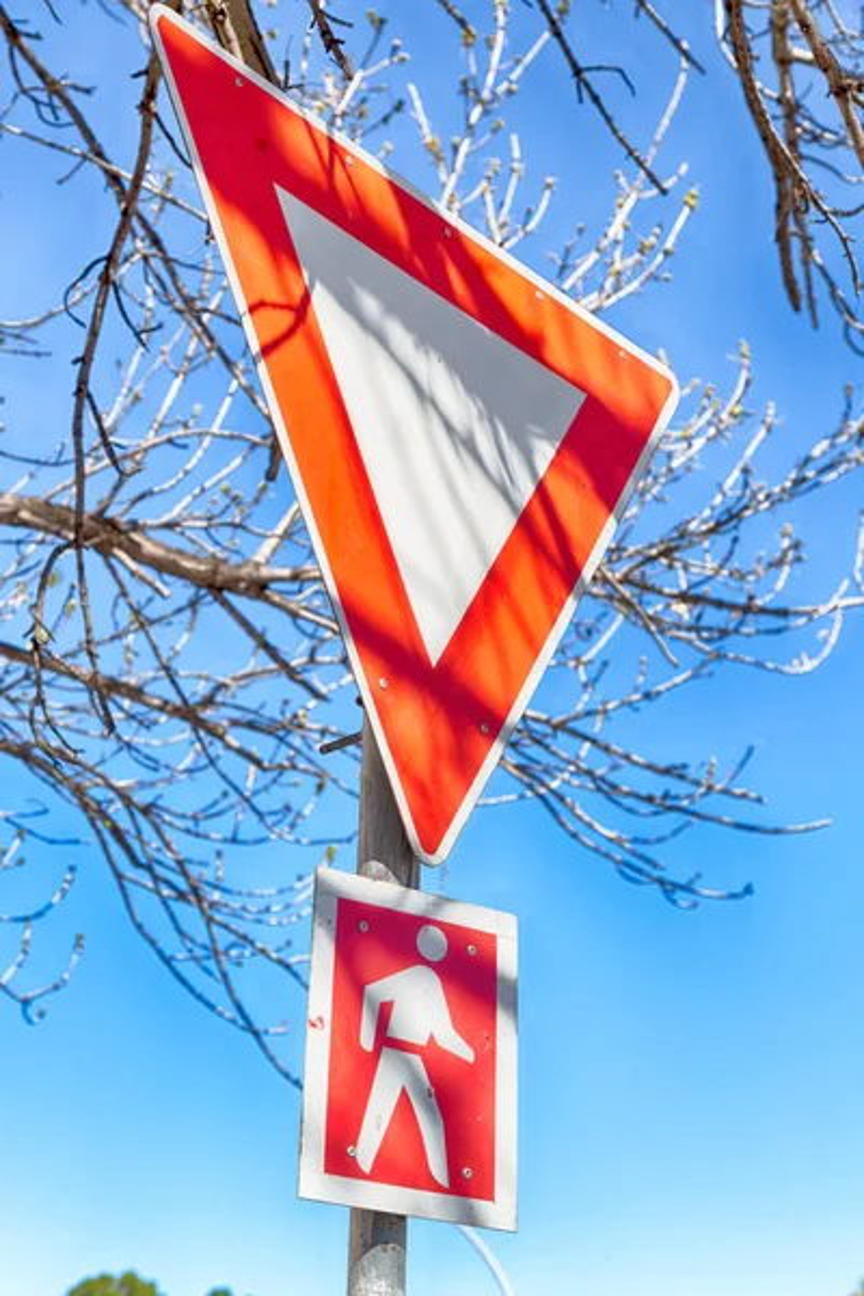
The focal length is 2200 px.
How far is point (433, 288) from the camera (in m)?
3.221
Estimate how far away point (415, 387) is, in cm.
311.2
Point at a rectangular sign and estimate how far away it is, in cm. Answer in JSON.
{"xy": [411, 1055], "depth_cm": 272.6}
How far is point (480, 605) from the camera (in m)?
3.071
